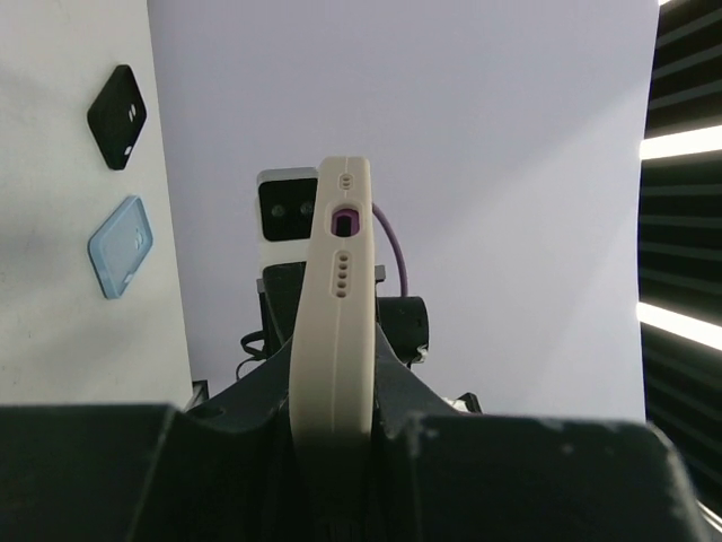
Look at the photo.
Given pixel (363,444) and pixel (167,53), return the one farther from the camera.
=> pixel (167,53)
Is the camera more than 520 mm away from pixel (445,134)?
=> Yes.
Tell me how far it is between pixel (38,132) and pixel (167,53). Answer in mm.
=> 437
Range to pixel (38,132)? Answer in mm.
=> 391
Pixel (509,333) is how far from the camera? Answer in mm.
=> 908
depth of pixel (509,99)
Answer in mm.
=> 830
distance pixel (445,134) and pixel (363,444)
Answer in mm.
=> 820
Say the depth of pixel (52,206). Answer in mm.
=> 402
